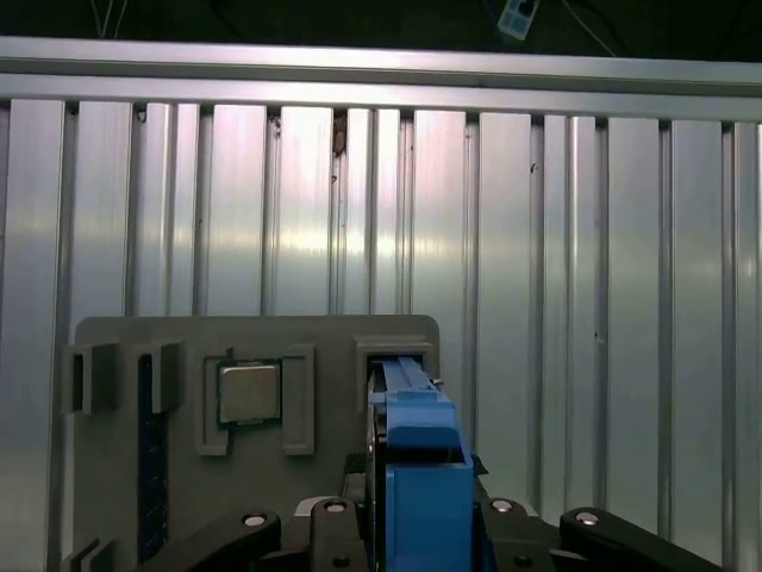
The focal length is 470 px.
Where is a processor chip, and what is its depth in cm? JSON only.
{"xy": [250, 393], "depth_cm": 25.8}
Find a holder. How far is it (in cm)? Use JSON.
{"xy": [322, 340], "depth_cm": 26.9}
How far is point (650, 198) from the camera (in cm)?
28.7
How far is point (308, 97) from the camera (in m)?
0.28
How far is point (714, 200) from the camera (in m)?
0.29
